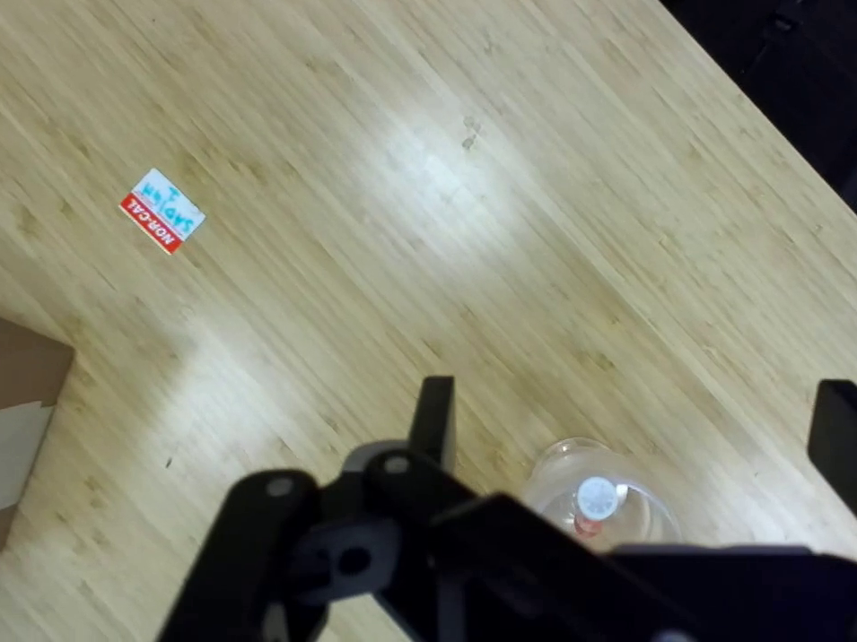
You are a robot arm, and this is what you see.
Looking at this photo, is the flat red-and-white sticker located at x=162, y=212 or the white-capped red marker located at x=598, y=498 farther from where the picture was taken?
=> the flat red-and-white sticker
